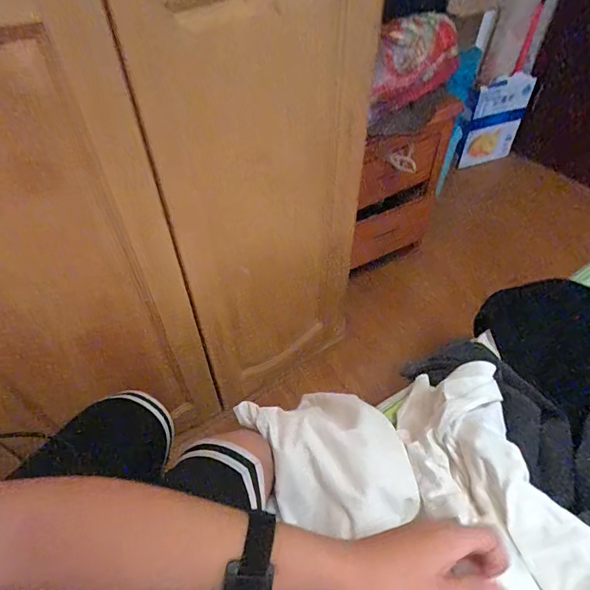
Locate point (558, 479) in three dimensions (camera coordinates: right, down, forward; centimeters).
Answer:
(30.3, 21.4, 48.3)

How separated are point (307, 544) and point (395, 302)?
1108 millimetres

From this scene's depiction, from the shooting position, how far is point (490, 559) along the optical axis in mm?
332

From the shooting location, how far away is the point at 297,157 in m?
0.728

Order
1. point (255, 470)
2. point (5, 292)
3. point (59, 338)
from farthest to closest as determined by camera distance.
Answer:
point (59, 338)
point (5, 292)
point (255, 470)

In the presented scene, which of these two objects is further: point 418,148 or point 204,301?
point 418,148

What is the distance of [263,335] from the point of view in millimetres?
974

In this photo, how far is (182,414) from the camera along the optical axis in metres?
0.927

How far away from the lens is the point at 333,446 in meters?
0.525

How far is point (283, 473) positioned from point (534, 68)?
1.607 m

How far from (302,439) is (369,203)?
766mm

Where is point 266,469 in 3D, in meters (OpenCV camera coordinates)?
(-0.037, 0.226, 0.532)

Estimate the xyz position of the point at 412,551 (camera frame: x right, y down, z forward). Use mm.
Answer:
(92, 200, 320)

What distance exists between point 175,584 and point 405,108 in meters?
1.015

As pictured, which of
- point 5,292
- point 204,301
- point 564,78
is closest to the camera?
point 5,292

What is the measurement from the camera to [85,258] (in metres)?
0.685

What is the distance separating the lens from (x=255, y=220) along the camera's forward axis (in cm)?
77.2

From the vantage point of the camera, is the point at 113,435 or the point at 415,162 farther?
the point at 415,162

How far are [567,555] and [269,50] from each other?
0.649 metres

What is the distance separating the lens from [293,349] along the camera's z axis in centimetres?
102.6

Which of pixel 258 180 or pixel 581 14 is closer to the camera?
pixel 258 180

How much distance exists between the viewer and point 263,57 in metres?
0.572

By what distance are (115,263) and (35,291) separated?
0.140 metres
